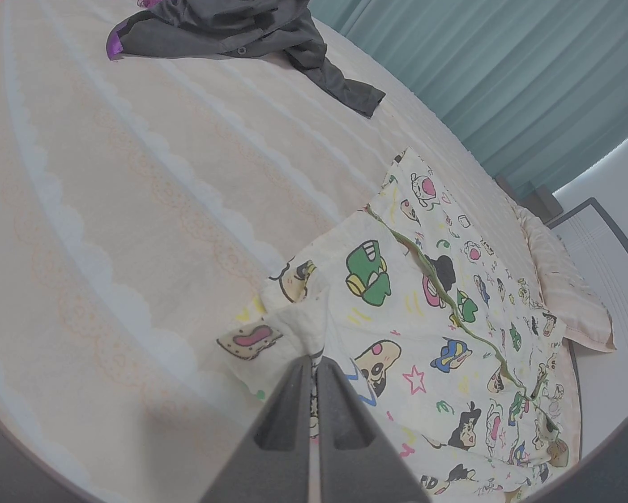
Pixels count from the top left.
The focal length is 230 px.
- How far into the scene is point (511, 286), counting from the camera? Report lengths in metres.
- 0.356 m
- Can you tell me which is farther away, point (417, 49) or point (342, 322)?
- point (417, 49)
- Point (365, 95) to point (287, 170), how far? Report lengths in metres.
- 0.290 m
- Could you work out the distance between point (342, 322) and point (511, 286)? Report lengths in metres.
- 0.416 m
- Do you think point (441, 289) or point (365, 95) is closer to the camera?
- point (441, 289)
